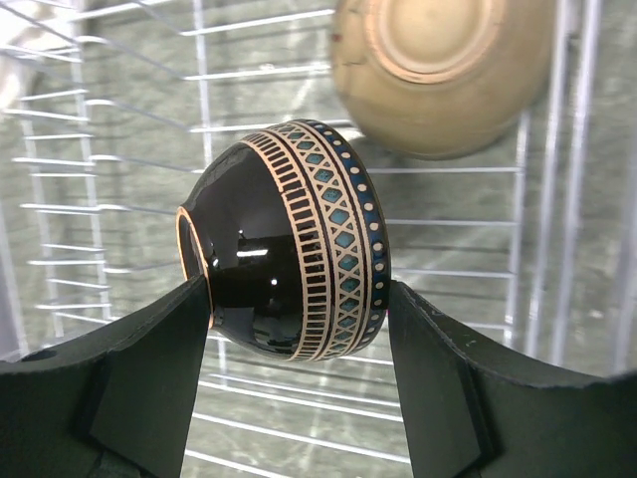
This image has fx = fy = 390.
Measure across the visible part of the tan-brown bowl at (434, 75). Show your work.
Physical span: about 9.5 cm
Edge pixels: (333, 79), (544, 79)
Span in pixels = 544 - 333 = 211 px
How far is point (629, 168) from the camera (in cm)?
20.8
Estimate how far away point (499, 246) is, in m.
0.237
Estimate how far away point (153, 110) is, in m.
0.296
